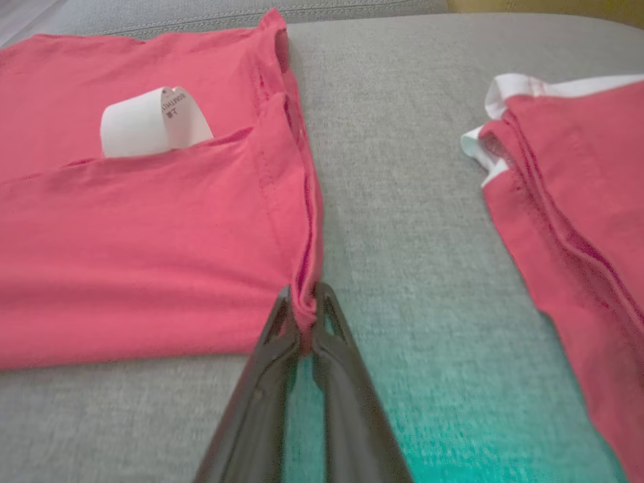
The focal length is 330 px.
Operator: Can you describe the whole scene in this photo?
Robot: Pinkish-red fabric items lie on a grey, textured surface that looks like upholstery. A dark gripper at the bottom is holding the edge of the one on the left, while another with some white fabric lies at the right. A teal glow tints the lower part of the surface.
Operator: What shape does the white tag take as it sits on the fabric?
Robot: It is curled over into a loop or arch.
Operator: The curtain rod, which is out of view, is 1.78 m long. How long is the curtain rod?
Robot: 1.78 m
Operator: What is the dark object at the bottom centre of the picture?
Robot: The robot's gripper
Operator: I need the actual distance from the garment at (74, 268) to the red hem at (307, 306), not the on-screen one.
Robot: 80 millimeters
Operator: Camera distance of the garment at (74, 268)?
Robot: 104 millimeters
